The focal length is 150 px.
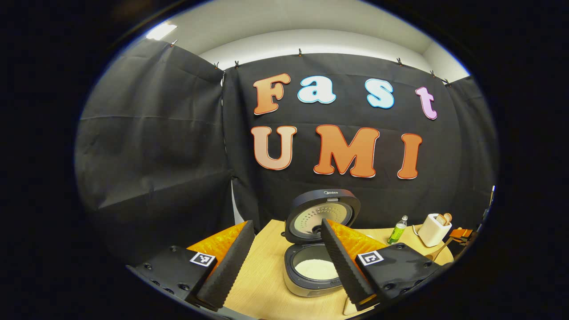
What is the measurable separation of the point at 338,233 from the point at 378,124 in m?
0.801

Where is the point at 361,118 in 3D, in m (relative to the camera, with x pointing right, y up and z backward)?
(0.431, 0.287, -0.697)

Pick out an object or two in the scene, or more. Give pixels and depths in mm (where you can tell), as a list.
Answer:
- rice cooker (311, 266): 372 mm
- wooden table (262, 275)

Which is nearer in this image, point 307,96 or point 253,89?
point 307,96

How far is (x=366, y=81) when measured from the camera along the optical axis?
0.642 metres

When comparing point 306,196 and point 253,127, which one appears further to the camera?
point 253,127

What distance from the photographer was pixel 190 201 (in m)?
0.672

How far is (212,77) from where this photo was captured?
0.835 metres

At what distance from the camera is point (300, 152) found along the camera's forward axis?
0.847 metres

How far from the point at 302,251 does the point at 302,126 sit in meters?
0.728

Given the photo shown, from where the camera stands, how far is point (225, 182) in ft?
3.298

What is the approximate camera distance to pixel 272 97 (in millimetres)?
860

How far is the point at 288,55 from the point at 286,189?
1.134 metres

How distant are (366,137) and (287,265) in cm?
77.6

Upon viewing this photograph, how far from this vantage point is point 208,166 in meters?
0.850

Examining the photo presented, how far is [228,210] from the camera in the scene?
1.033 meters

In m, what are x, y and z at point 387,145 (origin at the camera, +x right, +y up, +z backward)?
(0.583, 0.111, -0.661)

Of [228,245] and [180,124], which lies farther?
[180,124]
